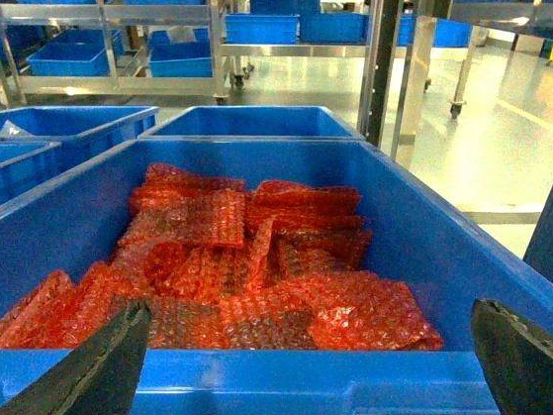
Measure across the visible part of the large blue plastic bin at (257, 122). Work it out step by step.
Actual size ≈ 35.6 cm
Endpoints: (163, 122), (345, 122)
Apparent size = 345 − 163 = 182 px
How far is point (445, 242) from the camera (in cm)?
29.4
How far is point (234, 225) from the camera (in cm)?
45.7
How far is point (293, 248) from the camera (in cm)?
47.5
